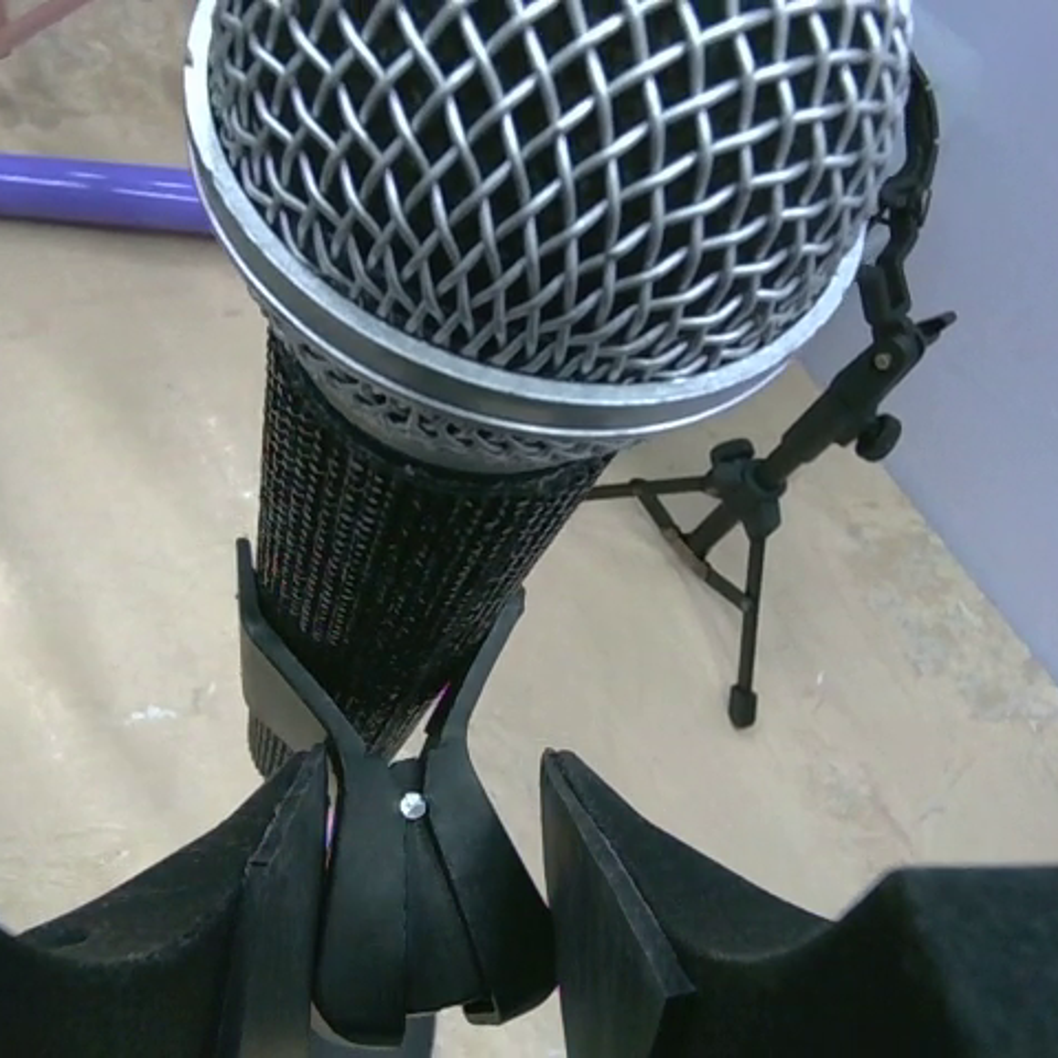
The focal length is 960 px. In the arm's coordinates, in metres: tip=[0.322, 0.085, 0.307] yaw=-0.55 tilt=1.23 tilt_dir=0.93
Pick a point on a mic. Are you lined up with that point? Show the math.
Mic: pixel (547, 197)
Where the gripper would land if lowered straight down: (436, 776)
Offset right in the image: about -0.013 m (measured in the arm's xy plane; from this camera angle, the point appears right of the landing spot)
Offset up in the image: about 0.021 m
Image right, in the arm's axes = (cos(yaw), sin(yaw)) = (cos(-0.55), sin(-0.55)) = (0.853, -0.523)
Image up, in the arm's axes = (-sin(yaw), cos(yaw)) = (0.523, 0.853)
Move = offset right * image right + offset up * image up = -0.013 * (0.853, -0.523) + 0.021 * (0.523, 0.853) = (0.000, 0.025) m
New position = tip + move = (0.322, 0.085) + (0.000, 0.025) = (0.322, 0.110) m
Distance to move = sqrt(0.000^2 + 0.025^2) = 0.025 m
Lined up (within 0.02 m)? 0.025 >= 0.02, so no
